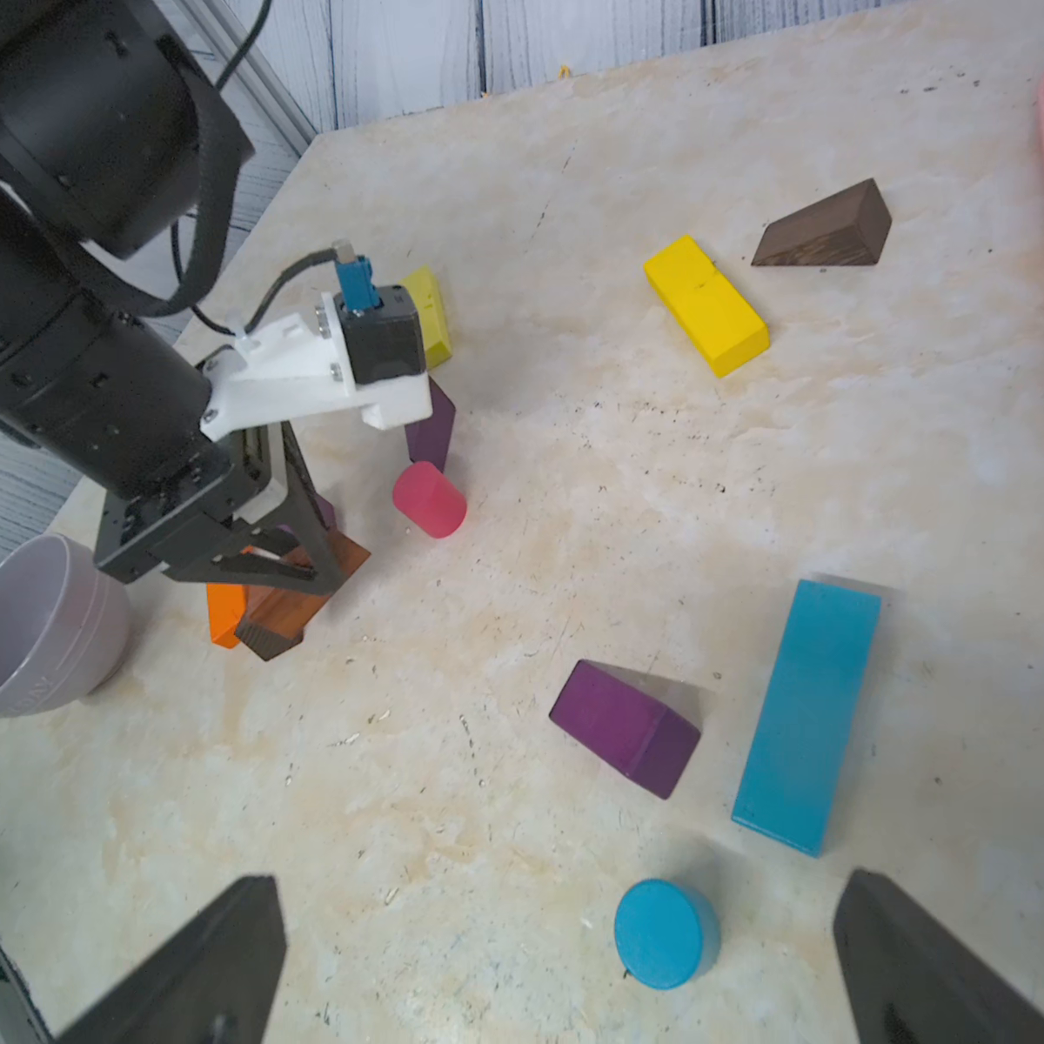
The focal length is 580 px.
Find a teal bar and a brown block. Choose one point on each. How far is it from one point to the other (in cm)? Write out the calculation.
Teal bar: at (786, 792), depth ≈ 20.3 cm
Brown block: at (839, 230), depth ≈ 28.4 cm
Offset in the image plane ≈ 23.1 cm
Depth offset = 28.4 - 20.3 = 8.1 cm
Total distance = √(offset in the image plane² + depth offset²) = √(23.1² + 8.1²) = 24.5 cm
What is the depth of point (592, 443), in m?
0.317
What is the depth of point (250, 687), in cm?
35.0
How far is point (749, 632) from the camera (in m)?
0.242
